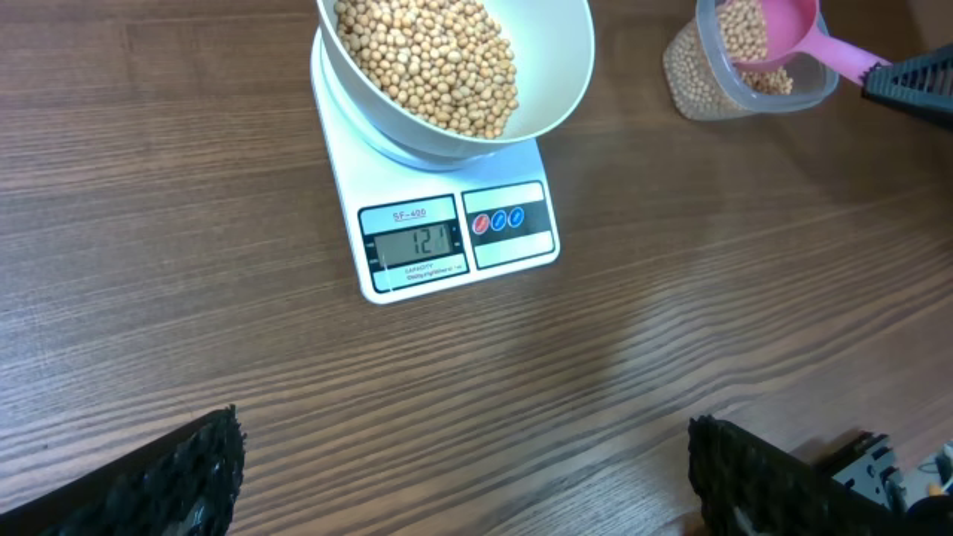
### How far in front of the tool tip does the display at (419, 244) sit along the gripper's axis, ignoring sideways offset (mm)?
Something like 221 millimetres.

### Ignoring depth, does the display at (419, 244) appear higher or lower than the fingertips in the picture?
In the picture, the display at (419, 244) appears higher than the fingertips.

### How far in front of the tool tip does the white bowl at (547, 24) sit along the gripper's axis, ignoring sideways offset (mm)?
Something like 288 millimetres.

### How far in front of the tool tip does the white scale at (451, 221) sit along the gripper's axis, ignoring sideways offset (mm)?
Something like 238 millimetres.

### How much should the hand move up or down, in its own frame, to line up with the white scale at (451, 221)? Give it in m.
In gripper coordinates, the vertical correction needed to align with the white scale at (451, 221) is 0.04 metres down.

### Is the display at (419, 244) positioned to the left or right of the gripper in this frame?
Left, no doubt.

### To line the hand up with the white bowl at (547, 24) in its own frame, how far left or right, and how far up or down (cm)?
The in-plane displacement from the gripper axis to the white bowl at (547, 24) amounts to 5 centimetres to the right and 8 centimetres up.

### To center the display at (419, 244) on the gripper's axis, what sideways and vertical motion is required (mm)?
Aligning the claw with the display at (419, 244) in the end effector's frame takes 39 millimetres to the left and 53 millimetres down.

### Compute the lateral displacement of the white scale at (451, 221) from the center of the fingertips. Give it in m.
Roughly 0.02 metres to the left for the white scale at (451, 221).

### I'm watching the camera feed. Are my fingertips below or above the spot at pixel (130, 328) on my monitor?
The fingertips appear below the spot at pixel (130, 328) in the photo.

